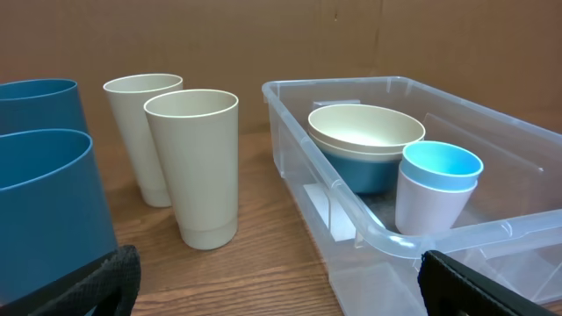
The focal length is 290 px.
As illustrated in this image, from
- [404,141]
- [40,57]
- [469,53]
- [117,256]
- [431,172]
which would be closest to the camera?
[117,256]

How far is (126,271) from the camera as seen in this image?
8.7cm

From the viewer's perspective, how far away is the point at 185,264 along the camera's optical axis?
1.026 feet

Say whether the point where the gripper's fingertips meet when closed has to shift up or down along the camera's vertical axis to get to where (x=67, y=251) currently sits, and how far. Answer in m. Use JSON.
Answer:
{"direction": "down", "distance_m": 0.024}

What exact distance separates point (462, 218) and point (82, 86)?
25.74 inches

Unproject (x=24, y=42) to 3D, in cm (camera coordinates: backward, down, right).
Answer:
(-46.1, -19.0, -42.0)

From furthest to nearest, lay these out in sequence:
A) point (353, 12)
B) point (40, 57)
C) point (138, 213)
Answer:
point (353, 12) → point (40, 57) → point (138, 213)

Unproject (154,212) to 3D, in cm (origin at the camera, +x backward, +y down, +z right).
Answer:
(-39.0, 7.4, -17.5)

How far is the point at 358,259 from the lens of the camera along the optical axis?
0.696 ft

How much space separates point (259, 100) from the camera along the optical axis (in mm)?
606

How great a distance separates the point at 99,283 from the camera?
0.074 meters

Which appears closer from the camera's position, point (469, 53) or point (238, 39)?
point (238, 39)

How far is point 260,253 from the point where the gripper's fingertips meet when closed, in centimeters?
24.7

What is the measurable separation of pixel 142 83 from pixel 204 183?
0.612ft

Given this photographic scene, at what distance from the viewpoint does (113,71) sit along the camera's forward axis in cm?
51.3

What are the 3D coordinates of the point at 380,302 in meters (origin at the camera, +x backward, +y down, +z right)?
(-0.216, 0.109, 0.075)

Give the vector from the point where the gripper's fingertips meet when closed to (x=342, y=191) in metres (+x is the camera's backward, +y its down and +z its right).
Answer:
(-0.113, -0.010, 0.045)

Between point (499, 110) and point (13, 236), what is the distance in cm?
99.3

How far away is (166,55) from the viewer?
521 millimetres

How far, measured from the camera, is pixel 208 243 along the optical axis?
1.073 ft

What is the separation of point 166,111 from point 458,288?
297 mm

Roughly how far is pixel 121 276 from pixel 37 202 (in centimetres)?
11.5

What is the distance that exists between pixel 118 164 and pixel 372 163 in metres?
0.429

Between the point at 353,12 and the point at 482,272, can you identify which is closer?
the point at 482,272

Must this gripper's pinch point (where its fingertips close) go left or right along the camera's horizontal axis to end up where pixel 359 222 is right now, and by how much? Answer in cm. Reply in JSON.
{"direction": "right", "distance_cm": 5.0}

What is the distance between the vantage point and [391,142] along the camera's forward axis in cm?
46.2

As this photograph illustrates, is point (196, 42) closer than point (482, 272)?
No
